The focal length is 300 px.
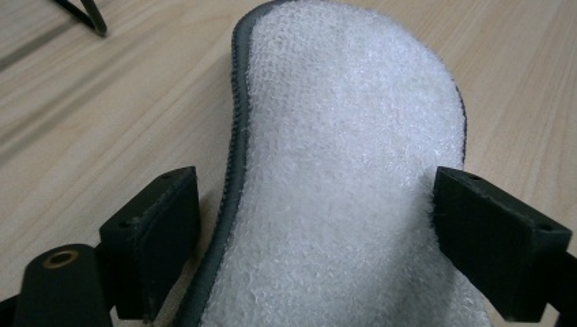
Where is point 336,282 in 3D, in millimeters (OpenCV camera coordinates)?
(13, 32, 80)

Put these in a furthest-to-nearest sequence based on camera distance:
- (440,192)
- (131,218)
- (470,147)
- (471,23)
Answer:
(471,23) → (470,147) → (440,192) → (131,218)

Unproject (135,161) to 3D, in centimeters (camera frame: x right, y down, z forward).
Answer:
(-5.7, -0.1, 11.0)

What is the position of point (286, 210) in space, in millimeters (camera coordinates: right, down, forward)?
(-1, 13, 85)

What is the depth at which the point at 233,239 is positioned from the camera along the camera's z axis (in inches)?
3.20

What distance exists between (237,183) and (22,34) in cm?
12.1

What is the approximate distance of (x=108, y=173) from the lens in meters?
0.107

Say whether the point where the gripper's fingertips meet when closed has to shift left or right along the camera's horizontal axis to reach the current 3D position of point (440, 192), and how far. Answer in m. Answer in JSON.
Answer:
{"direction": "right", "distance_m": 0.036}

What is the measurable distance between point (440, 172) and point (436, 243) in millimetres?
21

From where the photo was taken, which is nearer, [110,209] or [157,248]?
[157,248]

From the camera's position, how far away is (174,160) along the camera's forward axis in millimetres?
111

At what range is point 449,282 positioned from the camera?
8.4cm

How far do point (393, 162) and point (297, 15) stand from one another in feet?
0.226

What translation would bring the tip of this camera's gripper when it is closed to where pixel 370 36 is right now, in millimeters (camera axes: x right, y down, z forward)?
(23, -59, 5)

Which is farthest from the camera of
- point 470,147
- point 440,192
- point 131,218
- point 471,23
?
point 471,23

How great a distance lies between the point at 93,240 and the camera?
0.321 ft

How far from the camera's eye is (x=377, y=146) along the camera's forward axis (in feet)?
0.317

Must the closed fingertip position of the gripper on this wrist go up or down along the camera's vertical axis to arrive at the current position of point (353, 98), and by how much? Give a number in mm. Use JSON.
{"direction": "up", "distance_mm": 30}

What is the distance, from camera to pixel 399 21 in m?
0.153

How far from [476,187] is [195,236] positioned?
79 mm

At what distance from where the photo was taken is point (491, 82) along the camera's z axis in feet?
0.472

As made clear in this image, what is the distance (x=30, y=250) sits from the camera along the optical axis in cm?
9.5

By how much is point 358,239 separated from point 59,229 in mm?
98

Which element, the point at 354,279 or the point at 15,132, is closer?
the point at 354,279

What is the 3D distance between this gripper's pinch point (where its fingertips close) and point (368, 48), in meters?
0.056

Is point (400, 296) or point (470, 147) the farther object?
point (470, 147)

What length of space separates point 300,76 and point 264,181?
4.0 centimetres
